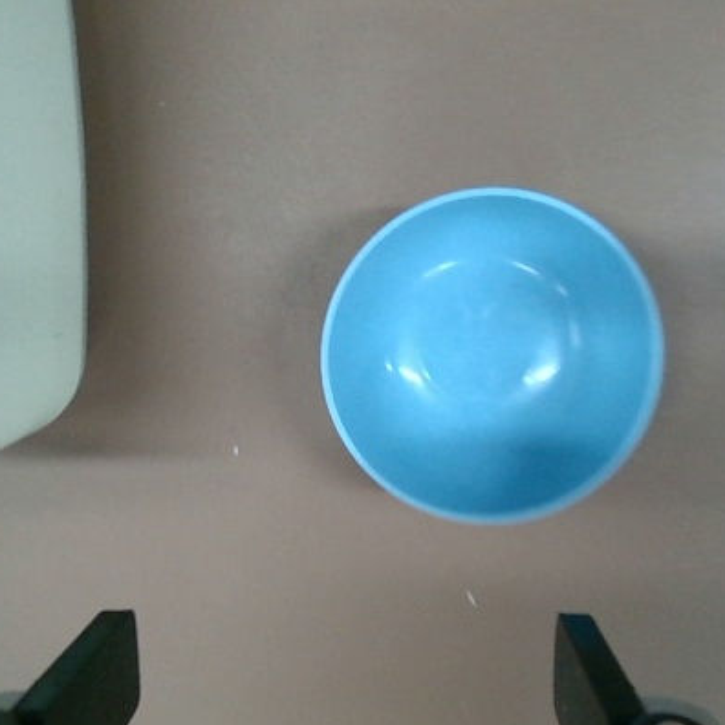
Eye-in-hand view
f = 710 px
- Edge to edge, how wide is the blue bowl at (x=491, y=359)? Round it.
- Approx. 14 centimeters.
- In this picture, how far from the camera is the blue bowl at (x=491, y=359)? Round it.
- Approx. 33 centimeters.
